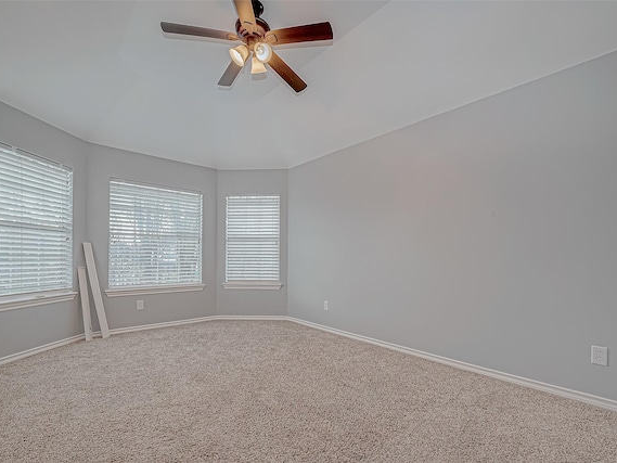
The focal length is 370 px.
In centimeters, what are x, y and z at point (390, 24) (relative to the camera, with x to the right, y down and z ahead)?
(63, -158, 280)

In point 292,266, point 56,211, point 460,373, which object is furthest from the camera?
point 292,266

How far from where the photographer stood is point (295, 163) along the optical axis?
533 cm

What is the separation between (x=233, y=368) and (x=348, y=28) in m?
3.03

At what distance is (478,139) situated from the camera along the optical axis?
323cm

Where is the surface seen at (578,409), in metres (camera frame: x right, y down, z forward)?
(1.82, 1.20, 2.48)

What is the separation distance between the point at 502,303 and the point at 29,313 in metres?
4.45

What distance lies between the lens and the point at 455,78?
3.10 meters

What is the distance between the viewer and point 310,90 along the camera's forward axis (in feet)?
12.4

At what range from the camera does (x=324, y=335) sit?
4.55 meters

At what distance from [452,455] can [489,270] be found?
168 cm

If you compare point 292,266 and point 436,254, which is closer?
point 436,254

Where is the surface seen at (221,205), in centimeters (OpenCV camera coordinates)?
(-133, -40, 561)

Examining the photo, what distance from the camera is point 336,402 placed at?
2.56m

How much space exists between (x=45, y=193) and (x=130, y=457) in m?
3.17

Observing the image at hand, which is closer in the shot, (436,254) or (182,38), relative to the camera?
(182,38)

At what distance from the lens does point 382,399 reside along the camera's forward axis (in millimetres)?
2621

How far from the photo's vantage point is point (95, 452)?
193cm

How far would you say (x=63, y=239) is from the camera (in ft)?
13.6

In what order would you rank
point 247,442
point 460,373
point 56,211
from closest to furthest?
1. point 247,442
2. point 460,373
3. point 56,211

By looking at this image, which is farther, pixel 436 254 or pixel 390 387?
pixel 436 254

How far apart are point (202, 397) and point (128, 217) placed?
303 cm

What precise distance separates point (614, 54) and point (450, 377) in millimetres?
2635
